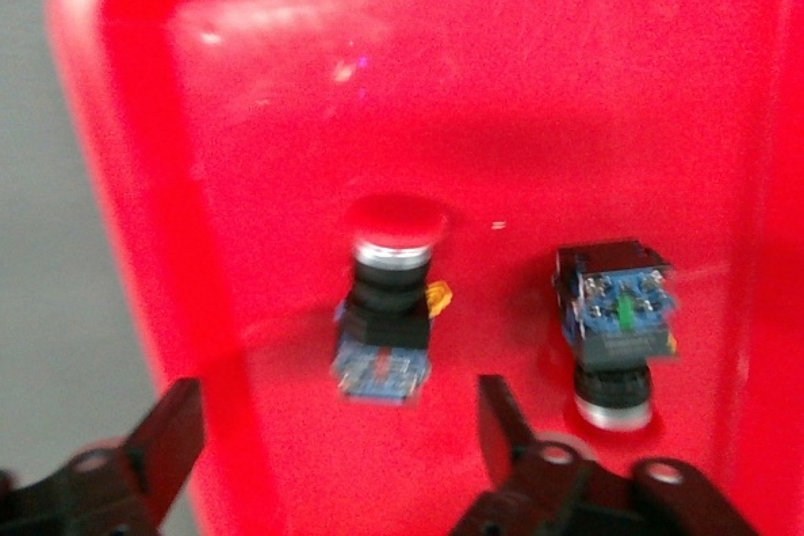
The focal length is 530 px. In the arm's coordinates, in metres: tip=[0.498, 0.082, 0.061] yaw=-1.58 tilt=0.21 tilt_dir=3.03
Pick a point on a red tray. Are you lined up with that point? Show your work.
Red tray: at (562, 62)
Spot straight below the gripper: (349, 358)
Gap right in the picture: about 0.078 m
Gap up in the picture: about 0.104 m
Picture right, in the arm's axes = (cos(yaw), sin(yaw)) = (cos(-1.58), sin(-1.58)) = (-0.009, -1.000)
Picture up, in the arm's axes = (-sin(yaw), cos(yaw)) = (1.000, -0.009)
Move = gap right * picture right + gap up * picture up = 0.078 * (-0.009, -1.000) + 0.104 * (1.000, -0.009) = (0.103, -0.079) m
Goal = tip + move = (0.498, 0.082) + (0.103, -0.079) = (0.601, 0.003) m
Distance to move = sqrt(0.103^2 + (-0.079)^2) = 0.130 m
Lined up (within 0.02 m)? 0.130 >= 0.02, so no
